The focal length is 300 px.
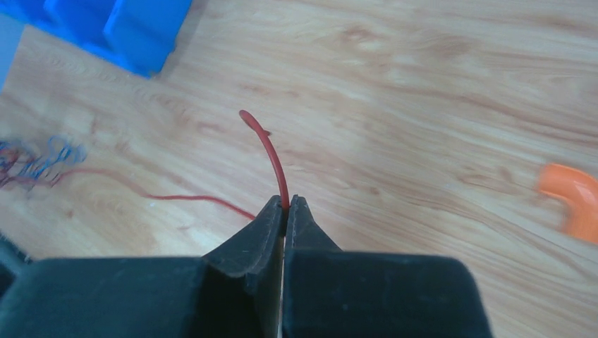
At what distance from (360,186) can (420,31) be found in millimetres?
208

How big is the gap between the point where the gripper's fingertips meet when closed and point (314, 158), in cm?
26.0

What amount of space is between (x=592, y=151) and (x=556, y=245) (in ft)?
0.337

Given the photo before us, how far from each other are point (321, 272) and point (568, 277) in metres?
0.395

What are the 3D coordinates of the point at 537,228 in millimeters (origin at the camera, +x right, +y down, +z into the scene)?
(253, 64, 314)

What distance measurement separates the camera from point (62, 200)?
22.41 inches

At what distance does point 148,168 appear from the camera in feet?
1.654

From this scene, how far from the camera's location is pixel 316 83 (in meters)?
0.417

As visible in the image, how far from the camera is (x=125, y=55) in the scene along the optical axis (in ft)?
1.460

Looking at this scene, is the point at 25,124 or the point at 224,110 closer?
the point at 224,110

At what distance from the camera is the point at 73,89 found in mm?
592

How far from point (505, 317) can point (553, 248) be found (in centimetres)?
8.7

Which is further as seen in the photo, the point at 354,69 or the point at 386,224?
the point at 354,69

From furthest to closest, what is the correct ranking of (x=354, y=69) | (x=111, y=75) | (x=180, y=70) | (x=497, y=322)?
1. (x=111, y=75)
2. (x=180, y=70)
3. (x=354, y=69)
4. (x=497, y=322)

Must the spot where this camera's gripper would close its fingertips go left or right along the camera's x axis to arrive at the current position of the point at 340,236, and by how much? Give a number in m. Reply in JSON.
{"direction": "right", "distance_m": 0.062}

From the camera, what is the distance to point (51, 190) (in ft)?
1.911

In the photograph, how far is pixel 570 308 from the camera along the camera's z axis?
0.298 meters

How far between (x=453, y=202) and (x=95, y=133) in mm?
601

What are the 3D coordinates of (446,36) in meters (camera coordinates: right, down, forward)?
(0.182, -0.159, 0.365)

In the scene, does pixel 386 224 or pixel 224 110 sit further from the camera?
pixel 224 110

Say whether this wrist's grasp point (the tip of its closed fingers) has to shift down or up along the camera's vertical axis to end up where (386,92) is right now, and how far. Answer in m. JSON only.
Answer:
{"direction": "up", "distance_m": 0.113}

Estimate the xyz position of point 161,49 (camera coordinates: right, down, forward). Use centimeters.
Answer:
(-22.3, -19.5, 49.7)

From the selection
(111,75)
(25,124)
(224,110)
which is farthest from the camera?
(25,124)

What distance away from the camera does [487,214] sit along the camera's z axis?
1.085ft

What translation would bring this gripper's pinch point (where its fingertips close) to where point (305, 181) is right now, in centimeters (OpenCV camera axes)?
(1.9, 0.1, 25.8)

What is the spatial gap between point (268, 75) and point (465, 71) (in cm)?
25.7

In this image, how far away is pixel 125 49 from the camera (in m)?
0.442
